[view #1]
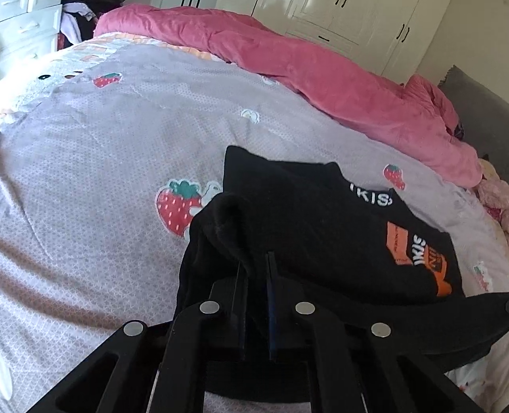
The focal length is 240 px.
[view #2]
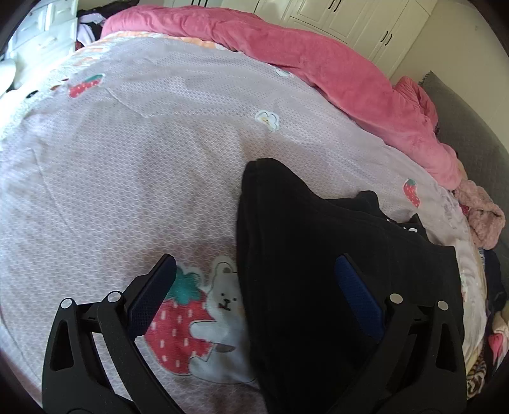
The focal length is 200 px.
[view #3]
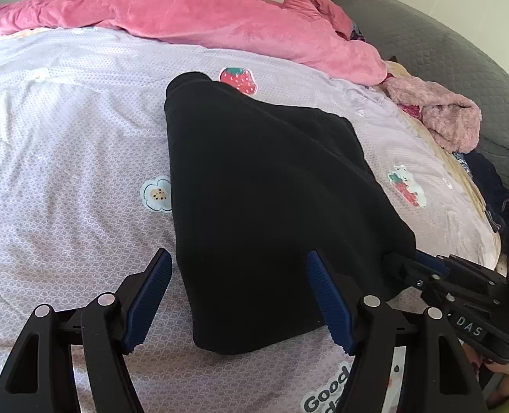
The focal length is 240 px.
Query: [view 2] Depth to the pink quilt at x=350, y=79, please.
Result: Approximately 33.9 cm
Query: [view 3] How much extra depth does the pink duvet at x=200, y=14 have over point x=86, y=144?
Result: Approximately 15.8 cm
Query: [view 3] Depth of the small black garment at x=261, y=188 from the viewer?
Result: Approximately 14.2 cm
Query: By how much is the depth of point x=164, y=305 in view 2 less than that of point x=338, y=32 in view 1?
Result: 190.3 cm
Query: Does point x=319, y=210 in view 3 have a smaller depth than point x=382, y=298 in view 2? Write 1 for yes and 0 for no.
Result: 0
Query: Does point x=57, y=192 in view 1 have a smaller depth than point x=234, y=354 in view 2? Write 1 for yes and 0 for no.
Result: 0
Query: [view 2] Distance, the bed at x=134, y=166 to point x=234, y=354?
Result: Approximately 15.8 cm
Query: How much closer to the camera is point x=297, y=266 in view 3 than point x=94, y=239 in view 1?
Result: 4.6 cm
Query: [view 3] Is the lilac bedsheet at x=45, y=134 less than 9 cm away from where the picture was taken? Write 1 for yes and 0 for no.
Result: 0
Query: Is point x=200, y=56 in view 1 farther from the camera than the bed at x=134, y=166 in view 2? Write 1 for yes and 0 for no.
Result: 1
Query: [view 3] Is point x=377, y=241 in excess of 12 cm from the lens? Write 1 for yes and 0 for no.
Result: 1
